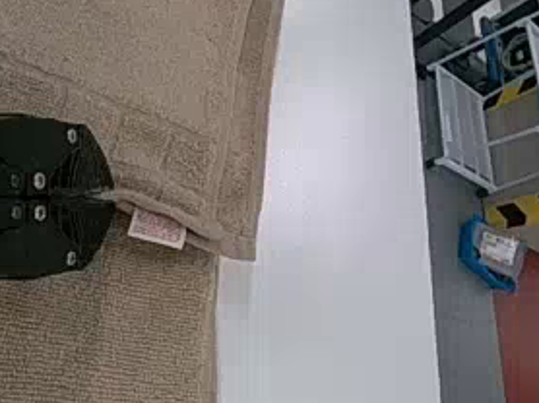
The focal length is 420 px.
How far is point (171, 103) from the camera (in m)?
0.244
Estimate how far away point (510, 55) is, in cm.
219.9
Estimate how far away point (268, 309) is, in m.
0.254
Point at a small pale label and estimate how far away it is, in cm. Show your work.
Location: (156, 229)
Edge pixels: (130, 221), (184, 236)
Size in pixels = √((184 - 130)² + (236 - 221)²) = 56 px
Physical size ≈ 2.8 cm
Distance = focal length · physical size / size in pixels = 420 · 2.8 / 56 = 21.0 cm
